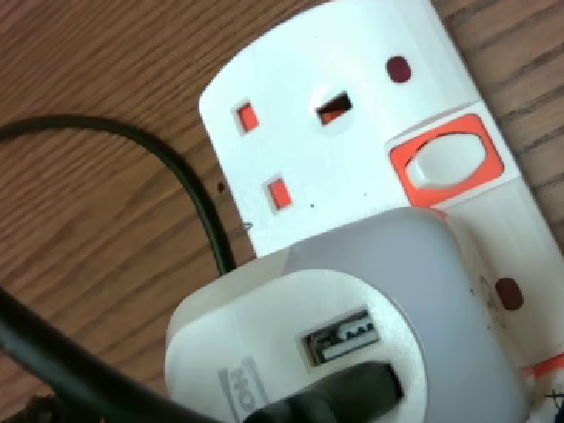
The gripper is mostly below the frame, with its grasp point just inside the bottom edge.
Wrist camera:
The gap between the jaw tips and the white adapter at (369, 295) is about 3 centimeters.
